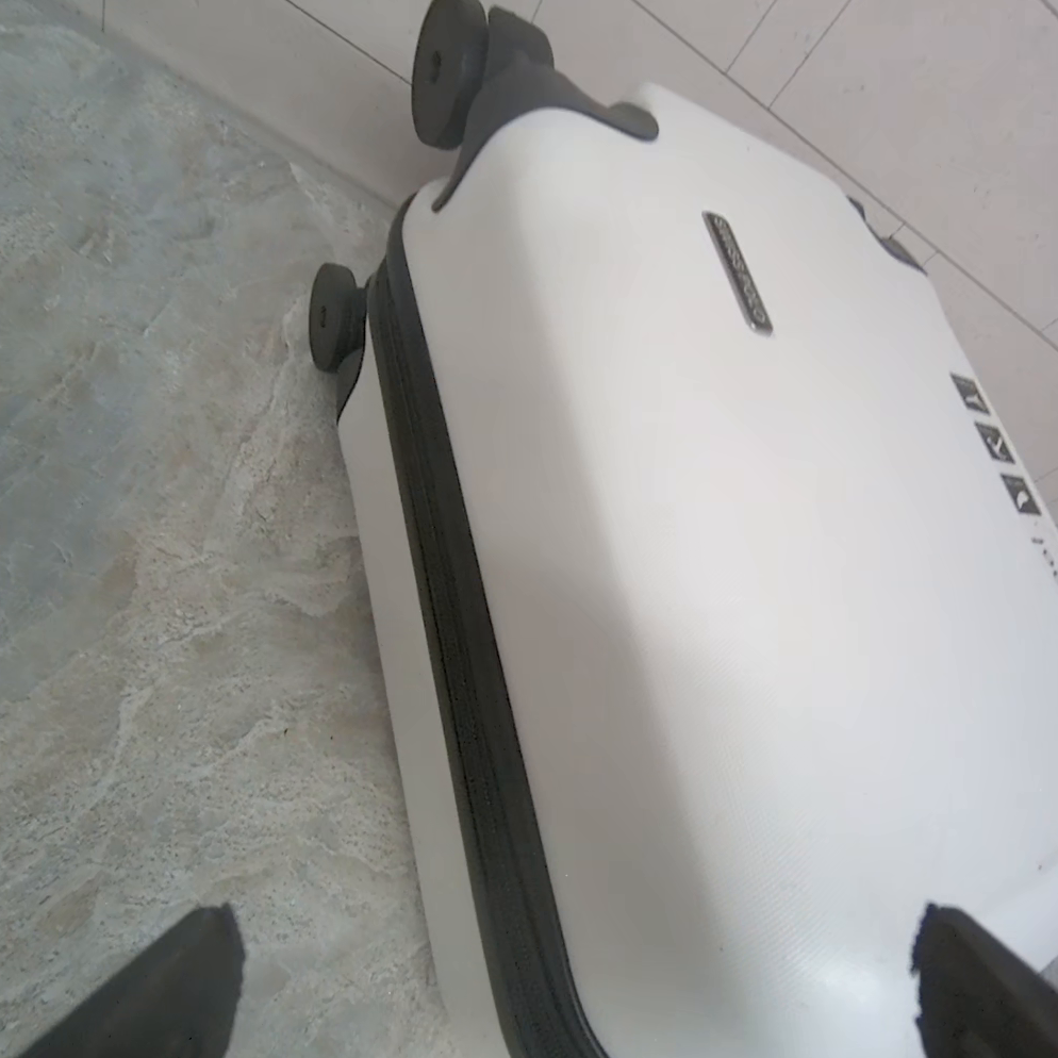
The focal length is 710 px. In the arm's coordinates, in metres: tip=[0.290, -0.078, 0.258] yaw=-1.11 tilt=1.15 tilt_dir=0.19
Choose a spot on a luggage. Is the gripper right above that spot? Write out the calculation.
Luggage: pixel (767, 704)
Going straight down, the gripper lands at: (222, 1030)
Offset right in the image ≈ 0.079 m
Offset up in the image ≈ 0.059 m
Image right, in the arm's axes = (cos(yaw), sin(yaw)) = (cos(-1.11), sin(-1.11)) = (0.445, -0.896)
Image up, in the arm's axes = (-sin(yaw), cos(yaw)) = (0.896, 0.445)
Move = offset right * image right + offset up * image up = 0.079 * (0.445, -0.896) + 0.059 * (0.896, 0.445) = (0.088, -0.045) m
Goal = tip + move = (0.290, -0.078) + (0.088, -0.045) = (0.378, -0.123) m
Distance to move = sqrt(0.088^2 + (-0.045)^2) = 0.099 m
Lined up (within 0.02 m)? 0.099 >= 0.02, so no
